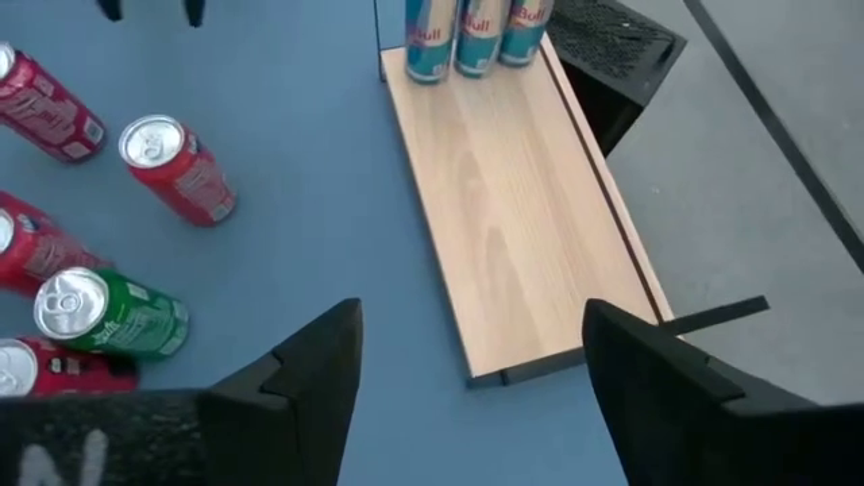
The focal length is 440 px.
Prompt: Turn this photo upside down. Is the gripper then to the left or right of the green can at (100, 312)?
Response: Left.

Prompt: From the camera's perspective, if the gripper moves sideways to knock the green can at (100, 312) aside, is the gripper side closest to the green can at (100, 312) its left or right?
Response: Left.

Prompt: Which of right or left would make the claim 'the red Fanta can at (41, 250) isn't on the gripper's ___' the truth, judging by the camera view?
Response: Right.

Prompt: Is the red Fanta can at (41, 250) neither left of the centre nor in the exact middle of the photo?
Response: No.

